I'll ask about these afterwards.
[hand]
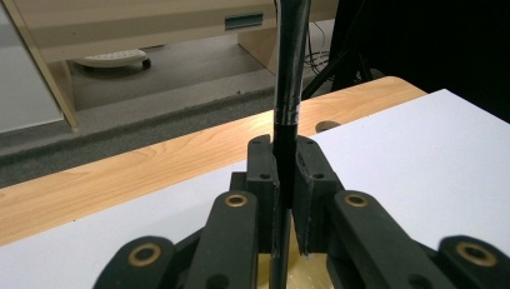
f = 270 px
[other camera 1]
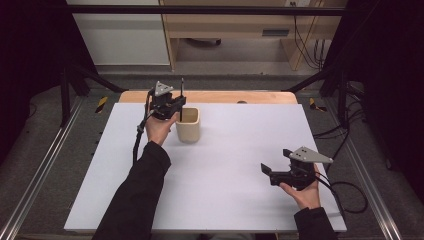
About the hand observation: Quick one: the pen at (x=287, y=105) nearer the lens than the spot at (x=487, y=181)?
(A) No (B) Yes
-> (B) Yes
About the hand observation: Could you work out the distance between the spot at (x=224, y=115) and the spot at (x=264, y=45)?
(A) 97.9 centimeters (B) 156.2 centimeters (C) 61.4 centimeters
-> (C) 61.4 centimeters
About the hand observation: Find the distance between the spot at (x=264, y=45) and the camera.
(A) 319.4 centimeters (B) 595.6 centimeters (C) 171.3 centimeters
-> (C) 171.3 centimeters
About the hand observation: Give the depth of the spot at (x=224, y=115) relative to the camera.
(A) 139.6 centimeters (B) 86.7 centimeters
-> (A) 139.6 centimeters
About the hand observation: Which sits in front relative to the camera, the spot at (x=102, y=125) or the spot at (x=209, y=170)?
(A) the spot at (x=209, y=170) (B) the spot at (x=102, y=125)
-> (A) the spot at (x=209, y=170)
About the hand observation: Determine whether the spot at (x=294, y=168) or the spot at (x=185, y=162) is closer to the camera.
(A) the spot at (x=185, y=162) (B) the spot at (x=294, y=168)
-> (B) the spot at (x=294, y=168)
